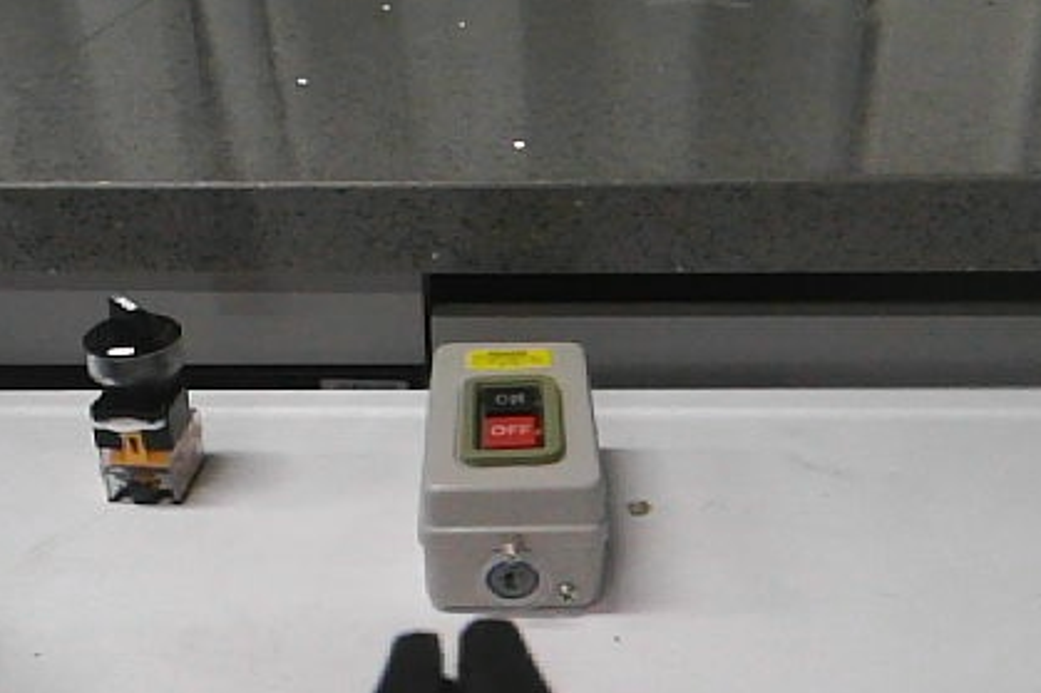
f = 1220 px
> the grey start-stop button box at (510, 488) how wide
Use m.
~0.055 m
